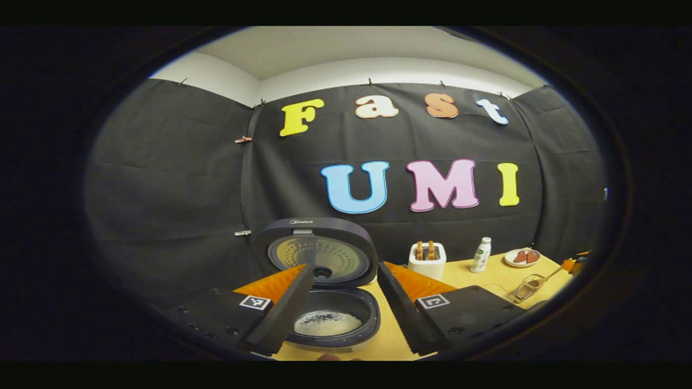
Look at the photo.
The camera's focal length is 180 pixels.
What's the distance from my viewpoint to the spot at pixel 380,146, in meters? 0.846 m
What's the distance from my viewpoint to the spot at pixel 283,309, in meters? 0.069 m
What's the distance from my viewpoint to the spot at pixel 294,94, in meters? 0.996 m
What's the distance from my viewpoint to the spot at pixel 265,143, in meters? 0.984 m
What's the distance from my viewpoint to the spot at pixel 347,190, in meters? 0.884 m
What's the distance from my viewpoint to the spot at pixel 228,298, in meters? 0.061 m
